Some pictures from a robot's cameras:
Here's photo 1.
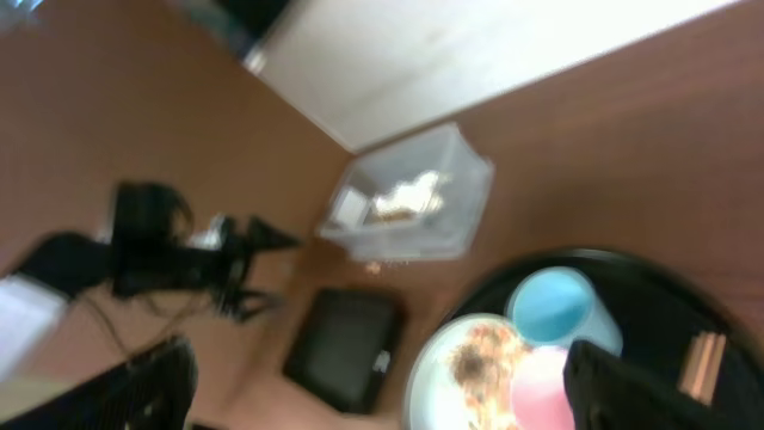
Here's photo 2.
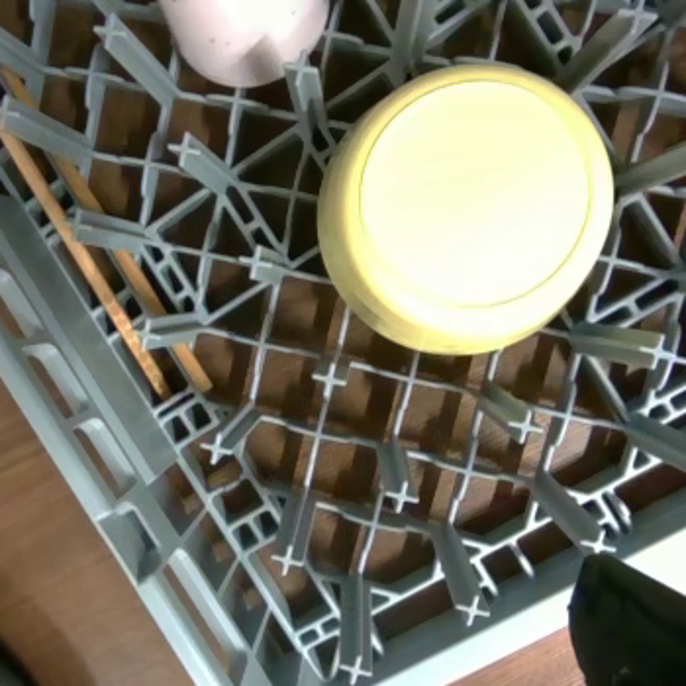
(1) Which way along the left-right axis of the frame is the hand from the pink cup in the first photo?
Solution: left
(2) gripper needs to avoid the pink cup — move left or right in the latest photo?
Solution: right
